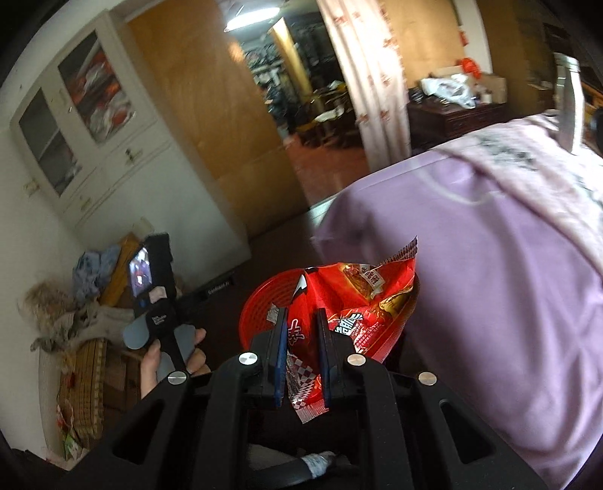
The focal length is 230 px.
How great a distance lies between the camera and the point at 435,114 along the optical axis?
1.22m

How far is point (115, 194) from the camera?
86.8 centimetres

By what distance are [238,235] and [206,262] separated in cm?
27.1

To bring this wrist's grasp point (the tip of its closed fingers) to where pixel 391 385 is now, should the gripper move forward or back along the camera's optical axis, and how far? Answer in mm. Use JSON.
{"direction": "back", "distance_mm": 69}

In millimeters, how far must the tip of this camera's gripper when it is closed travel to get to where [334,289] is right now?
25

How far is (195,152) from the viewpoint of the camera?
3.879 ft

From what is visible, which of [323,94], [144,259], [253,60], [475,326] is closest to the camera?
[475,326]

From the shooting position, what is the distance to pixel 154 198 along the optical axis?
3.245 feet

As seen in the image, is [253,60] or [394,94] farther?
[253,60]

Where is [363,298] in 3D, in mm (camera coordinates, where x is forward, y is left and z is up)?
(130, -35, -24)

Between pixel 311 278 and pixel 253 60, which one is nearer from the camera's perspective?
pixel 311 278

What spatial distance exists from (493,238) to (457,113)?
1705 mm

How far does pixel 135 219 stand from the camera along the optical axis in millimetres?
1003

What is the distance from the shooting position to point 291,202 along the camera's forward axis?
5.647 ft

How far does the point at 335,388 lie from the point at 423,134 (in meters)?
2.00

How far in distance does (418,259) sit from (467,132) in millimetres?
1887

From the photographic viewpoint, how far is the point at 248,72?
1.05m

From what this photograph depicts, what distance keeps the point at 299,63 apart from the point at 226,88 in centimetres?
240.9

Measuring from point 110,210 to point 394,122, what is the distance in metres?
2.02

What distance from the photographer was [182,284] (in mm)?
1337

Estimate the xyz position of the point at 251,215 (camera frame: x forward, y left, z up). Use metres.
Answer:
(1.663, 0.379, 0.308)

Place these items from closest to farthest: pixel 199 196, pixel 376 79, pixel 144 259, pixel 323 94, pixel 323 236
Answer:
pixel 144 259 < pixel 323 236 < pixel 199 196 < pixel 376 79 < pixel 323 94

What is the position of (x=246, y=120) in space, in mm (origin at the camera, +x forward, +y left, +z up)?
(1255, 356, 861)

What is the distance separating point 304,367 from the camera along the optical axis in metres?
0.11

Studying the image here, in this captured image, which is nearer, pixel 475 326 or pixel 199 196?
pixel 475 326

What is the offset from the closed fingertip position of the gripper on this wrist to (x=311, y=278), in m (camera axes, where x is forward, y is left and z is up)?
(0.005, -0.004, 0.024)

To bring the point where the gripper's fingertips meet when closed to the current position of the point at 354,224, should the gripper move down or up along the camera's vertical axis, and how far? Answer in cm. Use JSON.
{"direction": "up", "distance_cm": 7.2}
